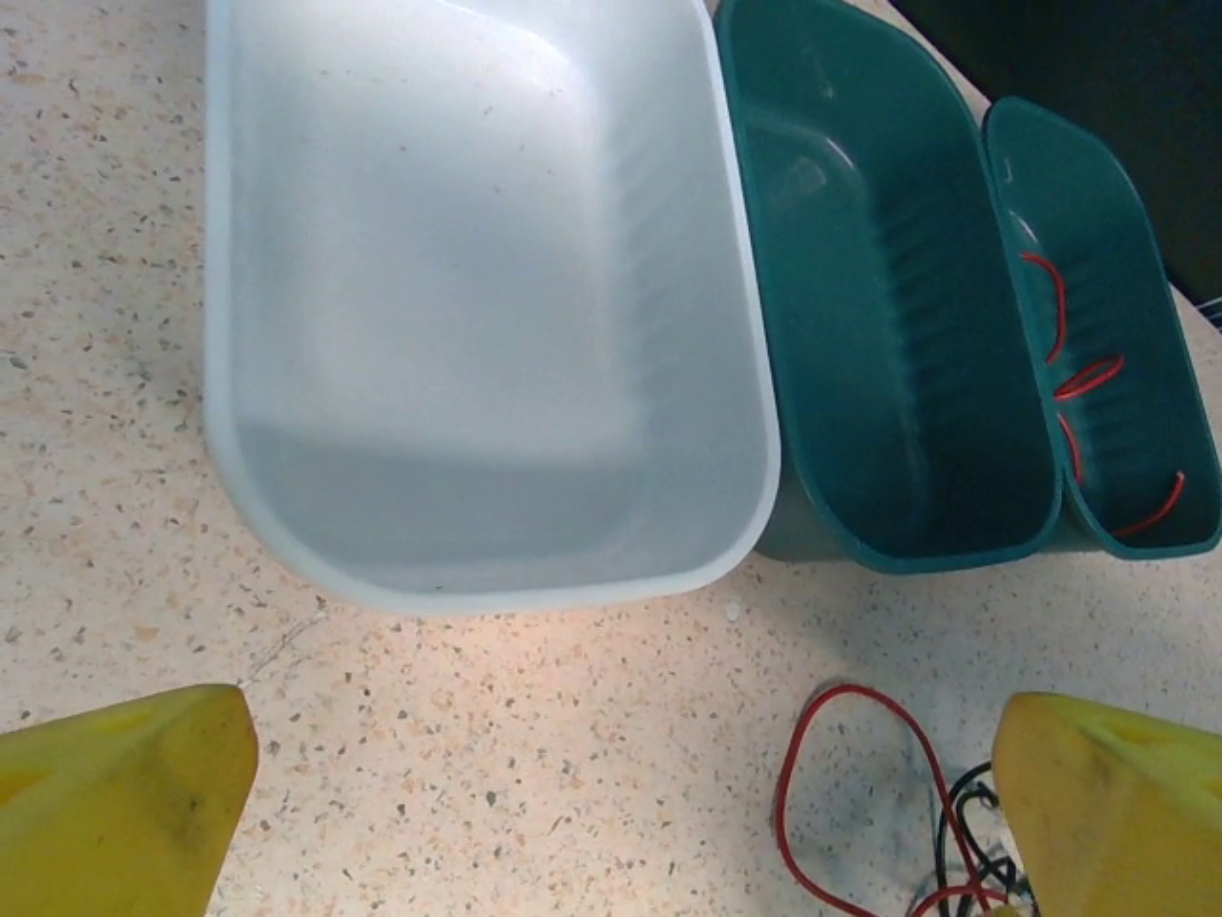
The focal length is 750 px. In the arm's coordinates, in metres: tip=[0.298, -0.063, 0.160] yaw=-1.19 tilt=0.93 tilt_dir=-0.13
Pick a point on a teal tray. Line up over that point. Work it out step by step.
Teal tray: at (919, 469)
Where the gripper would land: (343, 706)
Error right in the image ≈ 0.259 m
Error up in the image ≈ 0.109 m
Image right, in the arm's axes = (cos(yaw), sin(yaw)) = (cos(-1.19), sin(-1.19)) = (0.372, -0.928)
Image up, in the arm's axes = (-sin(yaw), cos(yaw)) = (0.928, 0.372)
Move = error right × image right + error up × image up = 0.259 × (0.372, -0.928) + 0.109 × (0.928, 0.372) = (0.198, -0.200) m
New position = tip + move = (0.298, -0.063) + (0.198, -0.200) = (0.496, -0.263) m
Length of the move = √(0.198² + (-0.200)²) = 0.281 m
Lined up before moving (within 0.02 m)? 0.281 ≥ 0.02, so no
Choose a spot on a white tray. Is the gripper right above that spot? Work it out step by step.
White tray: at (489, 390)
Where the gripper would land: (343, 706)
Error right in the image ≈ 0.038 m
Error up in the image ≈ 0.105 m
Image right, in the arm's axes = (cos(yaw), sin(yaw)) = (cos(-1.19), sin(-1.19)) = (0.372, -0.928)
Image up, in the arm's axes = (-sin(yaw), cos(yaw)) = (0.928, 0.372)
Move = error right × image right + error up × image up = 0.038 × (0.372, -0.928) + 0.105 × (0.928, 0.372) = (0.112, 0.004) m
New position = tip + move = (0.298, -0.063) + (0.112, 0.004) = (0.410, -0.059) m
Length of the move = √(0.112² + 0.004²) = 0.112 m
Lined up (within 0.02 m)? 0.112 ≥ 0.02, so no
